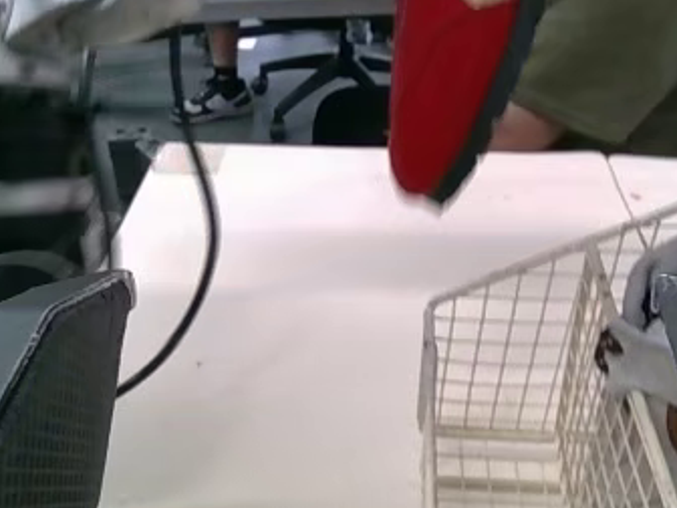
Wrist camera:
What's the range from the camera to the surface at <450, 452>? Roughly 387 millimetres
Camera distance of the surface at <512, 436>? Roughly 388 millimetres
So how far away from us is the surface at <651, 25> in this picture? Roughly 799 millimetres
